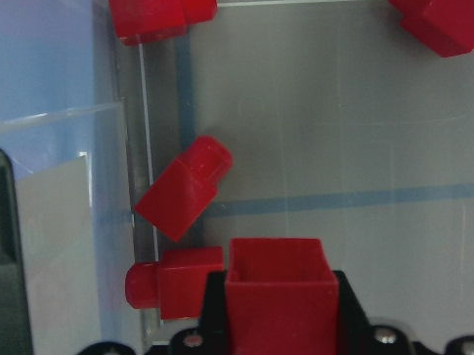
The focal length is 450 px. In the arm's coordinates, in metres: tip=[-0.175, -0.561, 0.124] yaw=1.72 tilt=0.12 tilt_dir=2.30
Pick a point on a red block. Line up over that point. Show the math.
Red block: at (277, 290)
Going straight down, the gripper lands at: (275, 298)
Offset right in the image ≈ -0.004 m
Offset up in the image ≈ 0.014 m
Image right, in the arm's axes = (cos(yaw), sin(yaw)) = (cos(1.72), sin(1.72)) = (-0.149, 0.989)
Image up, in the arm's axes = (-sin(yaw), cos(yaw)) = (-0.989, -0.149)
Move = offset right × image right + offset up × image up = -0.004 × (-0.149, 0.989) + 0.014 × (-0.989, -0.149) = (-0.013, -0.006) m
Target = tip + move = (-0.175, -0.561) + (-0.013, -0.006) = (-0.188, -0.567) m
Length of the move = √((-0.013)² + (-0.006)²) = 0.014 m
Lined up before the move (within 0.02 m)? 0.014 < 0.02, so yes
